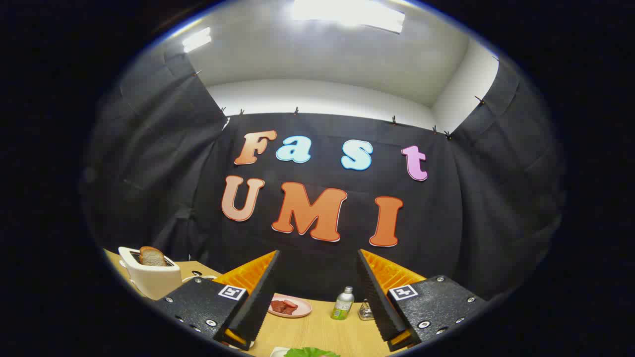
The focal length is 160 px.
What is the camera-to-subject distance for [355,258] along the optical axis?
2.414 feet

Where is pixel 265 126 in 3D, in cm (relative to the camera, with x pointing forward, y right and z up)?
(128.1, -49.7, 58.4)

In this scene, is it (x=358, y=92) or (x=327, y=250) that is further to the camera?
(x=358, y=92)

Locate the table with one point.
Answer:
(317, 332)

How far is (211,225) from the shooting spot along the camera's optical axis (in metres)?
0.889

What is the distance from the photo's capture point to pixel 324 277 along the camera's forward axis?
0.699 meters

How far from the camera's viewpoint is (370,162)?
3.332ft

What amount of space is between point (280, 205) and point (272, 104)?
1788mm

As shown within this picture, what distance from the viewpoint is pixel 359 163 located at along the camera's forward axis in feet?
3.325

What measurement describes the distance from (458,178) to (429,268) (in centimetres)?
76.6

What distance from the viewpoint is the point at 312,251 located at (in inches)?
30.35

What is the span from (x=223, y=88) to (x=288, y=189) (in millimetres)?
3108

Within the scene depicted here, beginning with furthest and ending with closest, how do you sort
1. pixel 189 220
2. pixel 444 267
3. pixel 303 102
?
pixel 303 102
pixel 189 220
pixel 444 267

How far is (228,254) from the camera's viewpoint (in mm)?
794

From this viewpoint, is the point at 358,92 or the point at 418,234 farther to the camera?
the point at 358,92

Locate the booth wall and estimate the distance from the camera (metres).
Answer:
(317,277), 0.700 metres

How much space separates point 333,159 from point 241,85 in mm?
2767

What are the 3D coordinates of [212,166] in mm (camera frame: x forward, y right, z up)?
(1080, -877, 165)

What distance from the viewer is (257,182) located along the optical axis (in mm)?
983
